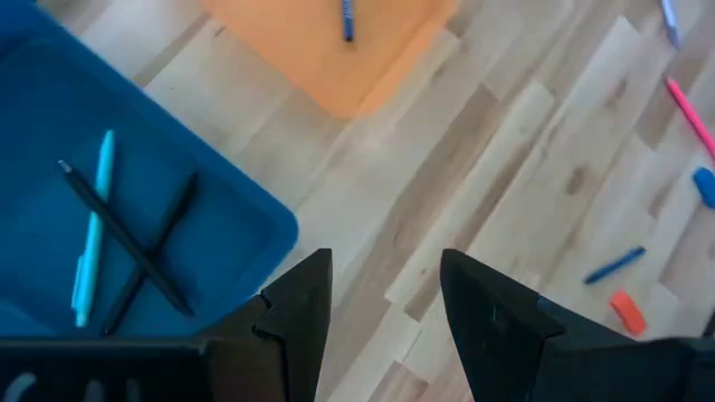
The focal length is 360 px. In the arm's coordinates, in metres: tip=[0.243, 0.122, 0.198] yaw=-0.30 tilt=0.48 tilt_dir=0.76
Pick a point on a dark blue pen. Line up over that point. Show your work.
Dark blue pen: at (634, 255)
Spot straight below the gripper: (312, 243)
Error right in the picture ≈ 0.365 m
Error up in the picture ≈ -0.019 m
Picture right, in the arm's axes = (cos(yaw), sin(yaw)) = (cos(-0.30), sin(-0.30)) = (0.955, -0.296)
Picture up, in the arm's axes = (-sin(yaw), cos(yaw)) = (0.296, 0.955)
Move = error right × picture right + error up × picture up = 0.365 × (0.955, -0.296) + (-0.019) × (0.296, 0.955) = (0.343, -0.126) m
Target = tip + move = (0.243, 0.122) + (0.343, -0.126) = (0.586, -0.004) m
Length of the move = √(0.343² + (-0.126)²) = 0.365 m
Lined up to begin with (within 0.02 m)? 0.365 ≥ 0.02, so no
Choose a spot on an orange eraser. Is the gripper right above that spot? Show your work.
Orange eraser: at (623, 306)
Spot straight below the gripper: (312, 243)
Error right in the picture ≈ 0.346 m
Error up in the picture ≈ -0.075 m
Picture right, in the arm's axes = (cos(yaw), sin(yaw)) = (cos(-0.30), sin(-0.30)) = (0.955, -0.296)
Picture up, in the arm's axes = (-sin(yaw), cos(yaw)) = (0.296, 0.955)
Move = error right × picture right + error up × picture up = 0.346 × (0.955, -0.296) + (-0.075) × (0.296, 0.955) = (0.308, -0.174) m
Target = tip + move = (0.243, 0.122) + (0.308, -0.174) = (0.551, -0.052) m
Length of the move = √(0.308² + (-0.174)²) = 0.354 m
Lined up (within 0.02 m)? 0.354 ≥ 0.02, so no
